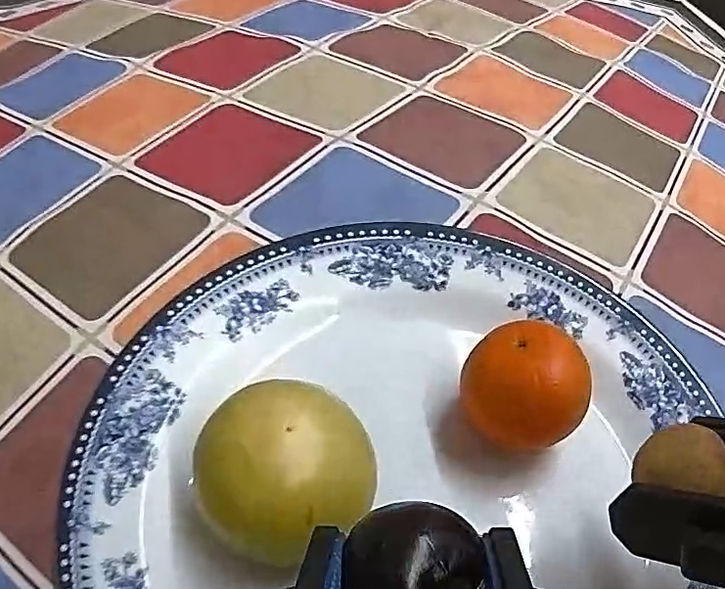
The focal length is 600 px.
Say how much deeper pixel [155, 381] sits than pixel [701, 551].
Options: 4.2 centimeters | 8.4 centimeters
8.4 centimeters
Which sits further from the lens, pixel [84, 476] or pixel [589, 256]?
Options: pixel [84, 476] | pixel [589, 256]
pixel [589, 256]
Depth check: is pixel [95, 117] in front of pixel [369, 227] from the camera's point of view?
Options: No | Yes
No
For this image, is pixel [414, 406] less than 11 centimeters away from the camera?
Options: No | Yes
No
Calculate the distance from pixel [414, 406] to pixel [155, 381].
Options: 8.4 centimeters | 17.7 centimeters | 12.2 centimeters
8.4 centimeters
Give an estimate of the distance between pixel [701, 551] and pixel [95, 117].
Options: 15.7 centimeters | 7.4 centimeters | 33.3 centimeters
33.3 centimeters
Estimate how far pixel [589, 256] lies from pixel [369, 227] in the physical scene.
Options: 10.0 centimeters | 6.3 centimeters
10.0 centimeters
